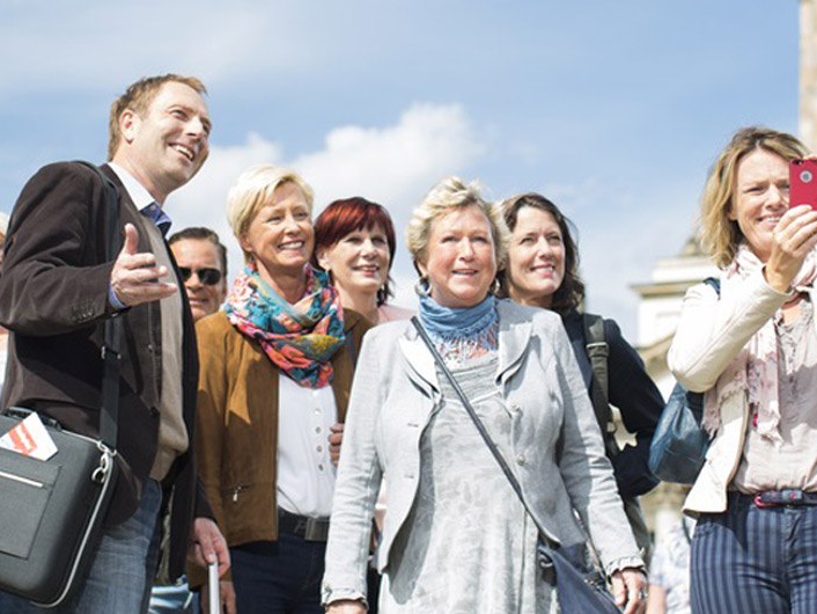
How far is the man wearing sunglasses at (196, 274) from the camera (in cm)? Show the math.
Endpoints: (190, 226), (217, 311)
Real span ≈ 31.0 cm
Span in the image = √((217 - 190)² + (311 - 226)²) = 89 px
Focal length ≈ 2420 px
Distance from the camera = focal length · real span / span in the image = 2420 · 31.0 / 89 = 842.9 cm
